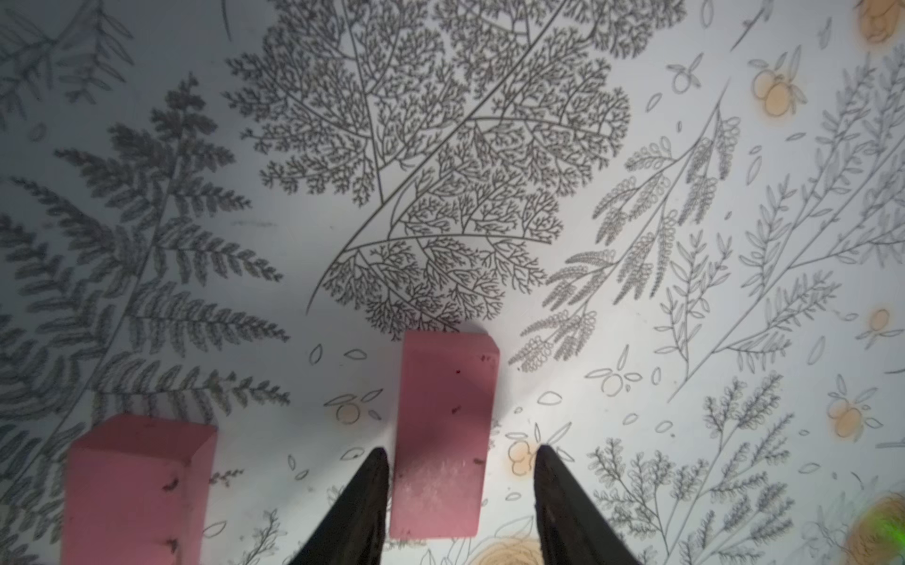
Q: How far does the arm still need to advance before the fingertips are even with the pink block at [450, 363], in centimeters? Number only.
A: 0.7
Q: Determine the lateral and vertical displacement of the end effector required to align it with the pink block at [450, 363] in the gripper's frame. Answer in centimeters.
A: left 0.2, up 2.9
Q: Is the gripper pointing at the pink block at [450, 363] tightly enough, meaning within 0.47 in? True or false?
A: False
